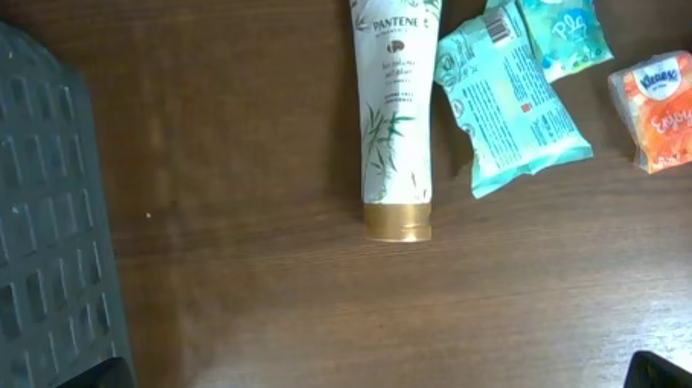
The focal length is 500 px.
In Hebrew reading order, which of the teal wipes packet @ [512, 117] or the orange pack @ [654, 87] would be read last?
the teal wipes packet

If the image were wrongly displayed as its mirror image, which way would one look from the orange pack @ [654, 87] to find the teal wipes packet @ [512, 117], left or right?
right

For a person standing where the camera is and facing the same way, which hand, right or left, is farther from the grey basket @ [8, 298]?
right

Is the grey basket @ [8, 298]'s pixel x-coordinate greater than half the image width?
no

